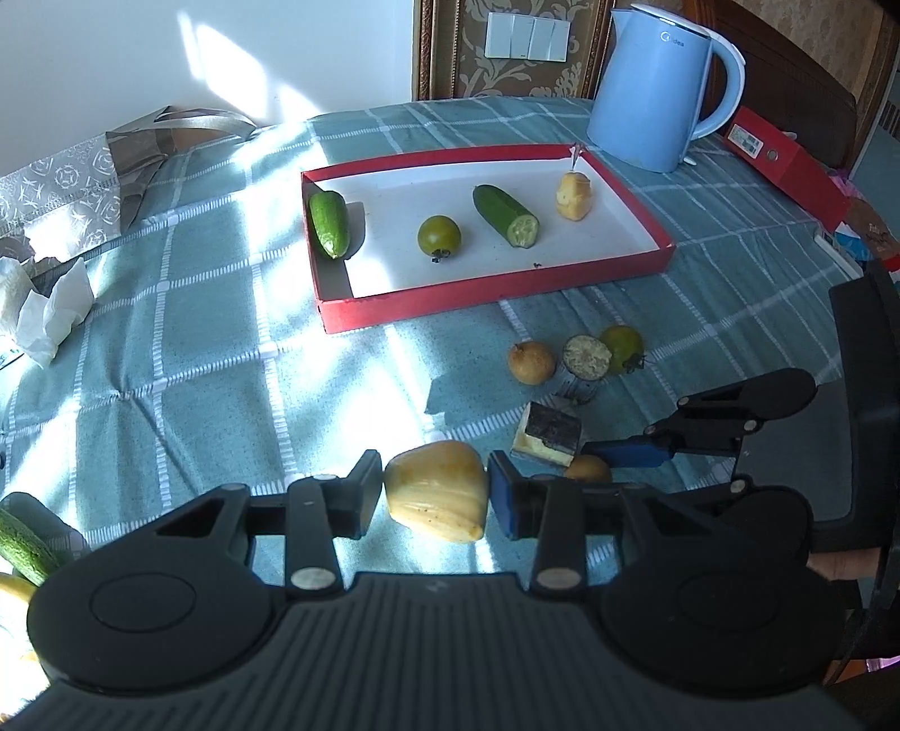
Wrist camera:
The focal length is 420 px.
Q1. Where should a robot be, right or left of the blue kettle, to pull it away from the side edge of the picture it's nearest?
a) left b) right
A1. a) left

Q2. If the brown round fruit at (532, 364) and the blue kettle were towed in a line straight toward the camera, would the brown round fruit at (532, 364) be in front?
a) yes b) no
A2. a) yes

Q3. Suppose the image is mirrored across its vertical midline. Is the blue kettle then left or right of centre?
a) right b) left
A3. b) left

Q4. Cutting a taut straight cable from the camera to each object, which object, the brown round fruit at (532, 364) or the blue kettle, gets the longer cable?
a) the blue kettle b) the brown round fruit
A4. a) the blue kettle

